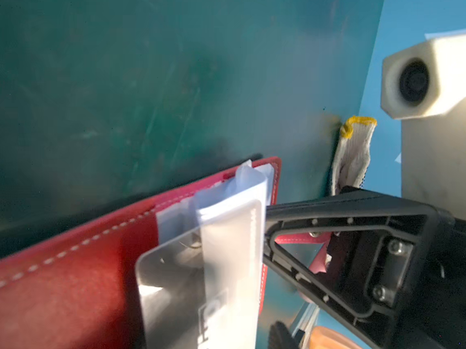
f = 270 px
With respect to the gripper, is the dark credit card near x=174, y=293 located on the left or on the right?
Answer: Left
